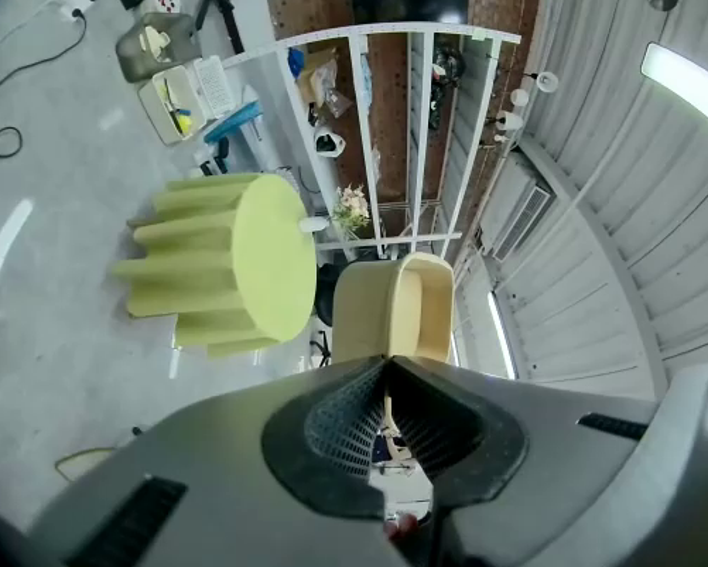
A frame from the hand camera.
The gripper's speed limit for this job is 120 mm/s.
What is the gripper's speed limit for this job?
The gripper's speed limit is 120 mm/s.
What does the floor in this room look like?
The floor is smooth, pale grey and a little shiny.
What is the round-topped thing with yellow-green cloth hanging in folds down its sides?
A table with a tablecloth
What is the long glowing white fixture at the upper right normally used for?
Lighting the room
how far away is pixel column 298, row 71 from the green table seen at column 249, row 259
51.7 inches.
